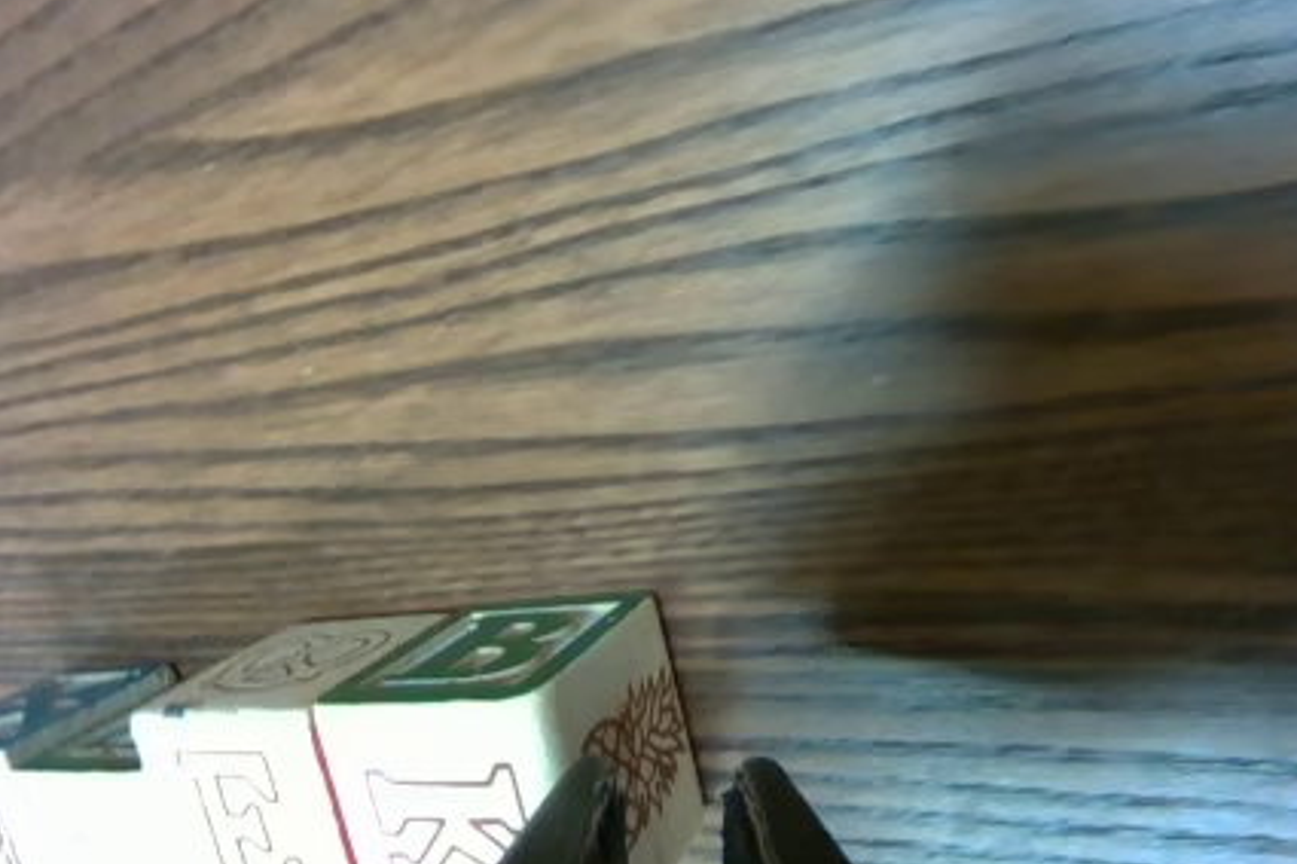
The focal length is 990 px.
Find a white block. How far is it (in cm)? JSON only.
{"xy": [532, 685], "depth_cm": 10.0}
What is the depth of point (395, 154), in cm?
12.2
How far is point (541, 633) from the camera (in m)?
0.12
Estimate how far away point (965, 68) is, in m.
0.09
